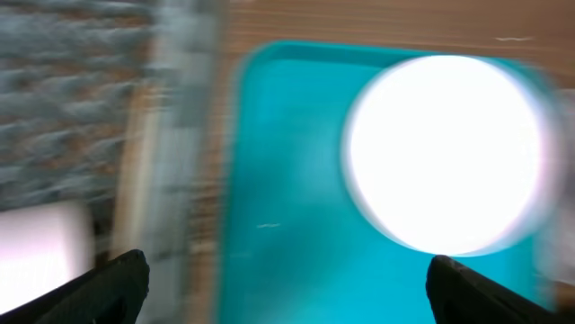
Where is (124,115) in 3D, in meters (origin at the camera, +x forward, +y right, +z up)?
(0.289, -0.163, 0.047)

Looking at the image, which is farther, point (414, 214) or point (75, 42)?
point (75, 42)

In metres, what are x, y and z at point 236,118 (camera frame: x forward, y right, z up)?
(0.283, -0.050, 0.043)

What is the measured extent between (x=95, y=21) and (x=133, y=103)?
0.298ft

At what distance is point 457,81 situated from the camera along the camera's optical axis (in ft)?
0.877

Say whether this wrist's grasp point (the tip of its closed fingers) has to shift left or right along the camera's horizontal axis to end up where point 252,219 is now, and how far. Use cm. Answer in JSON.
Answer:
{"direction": "left", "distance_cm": 3.3}

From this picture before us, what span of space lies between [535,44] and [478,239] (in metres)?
0.193

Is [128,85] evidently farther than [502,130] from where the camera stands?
Yes

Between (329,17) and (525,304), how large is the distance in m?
0.295

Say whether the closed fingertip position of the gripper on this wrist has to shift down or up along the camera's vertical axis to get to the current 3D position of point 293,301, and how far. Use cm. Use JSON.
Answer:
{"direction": "down", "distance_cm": 9.4}

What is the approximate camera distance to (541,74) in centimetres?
27.0

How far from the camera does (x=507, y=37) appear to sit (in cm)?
27.8

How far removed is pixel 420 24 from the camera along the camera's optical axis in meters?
0.288

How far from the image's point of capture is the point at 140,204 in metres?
0.283

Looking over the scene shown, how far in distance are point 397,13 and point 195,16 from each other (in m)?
0.203

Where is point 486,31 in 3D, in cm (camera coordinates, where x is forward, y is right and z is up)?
(28.1, 19.3, 12.8)

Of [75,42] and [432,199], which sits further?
[75,42]

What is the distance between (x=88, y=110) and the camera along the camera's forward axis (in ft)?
0.949

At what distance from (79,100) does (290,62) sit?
0.705 feet

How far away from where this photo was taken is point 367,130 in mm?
280

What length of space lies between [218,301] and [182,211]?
9.1cm

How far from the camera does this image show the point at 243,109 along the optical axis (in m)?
0.284

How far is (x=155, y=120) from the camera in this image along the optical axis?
0.947ft

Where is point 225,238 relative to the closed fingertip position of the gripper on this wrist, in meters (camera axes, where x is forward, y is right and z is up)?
(0.180, -0.058, -0.037)

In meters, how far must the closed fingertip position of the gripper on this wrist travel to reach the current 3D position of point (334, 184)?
0.189
